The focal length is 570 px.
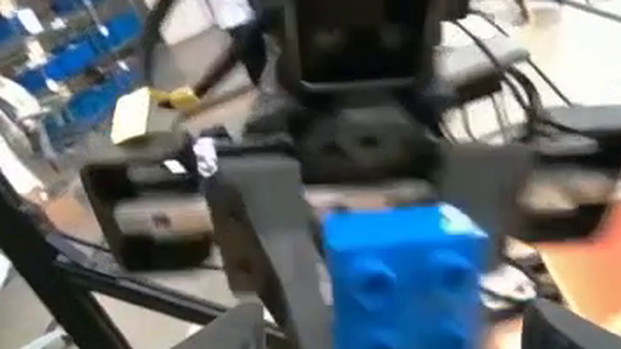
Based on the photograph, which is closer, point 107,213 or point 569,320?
point 569,320

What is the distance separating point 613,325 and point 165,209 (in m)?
0.467

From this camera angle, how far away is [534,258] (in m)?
0.607

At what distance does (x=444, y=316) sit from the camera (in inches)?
4.32

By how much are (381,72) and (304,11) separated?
0.114 ft

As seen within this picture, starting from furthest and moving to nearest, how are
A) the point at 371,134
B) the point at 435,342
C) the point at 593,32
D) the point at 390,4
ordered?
the point at 593,32 → the point at 371,134 → the point at 390,4 → the point at 435,342

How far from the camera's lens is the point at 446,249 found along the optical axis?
0.352ft

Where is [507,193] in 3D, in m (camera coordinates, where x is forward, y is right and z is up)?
(0.179, 0.063, -0.006)

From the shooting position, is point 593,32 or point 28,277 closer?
point 28,277

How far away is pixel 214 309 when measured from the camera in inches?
22.65

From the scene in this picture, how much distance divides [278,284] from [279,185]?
3.1 centimetres

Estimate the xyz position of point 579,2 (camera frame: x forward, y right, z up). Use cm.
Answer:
(405.7, 190.6, 120.8)

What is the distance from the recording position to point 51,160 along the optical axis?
14.176 ft

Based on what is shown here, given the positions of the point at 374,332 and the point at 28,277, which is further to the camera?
the point at 28,277

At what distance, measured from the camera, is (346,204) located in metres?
0.197

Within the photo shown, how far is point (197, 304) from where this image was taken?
0.572 meters

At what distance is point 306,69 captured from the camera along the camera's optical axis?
19.5 centimetres

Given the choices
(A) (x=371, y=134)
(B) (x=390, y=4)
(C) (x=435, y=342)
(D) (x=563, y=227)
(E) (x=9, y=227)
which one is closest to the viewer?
(C) (x=435, y=342)

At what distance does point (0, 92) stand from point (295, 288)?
4.558 m

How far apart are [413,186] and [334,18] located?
6.2 centimetres

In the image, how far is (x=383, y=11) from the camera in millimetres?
178

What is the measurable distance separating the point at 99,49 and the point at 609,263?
191.69 inches

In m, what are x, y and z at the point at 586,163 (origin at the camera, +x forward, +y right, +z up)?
(0.206, 0.102, 0.004)
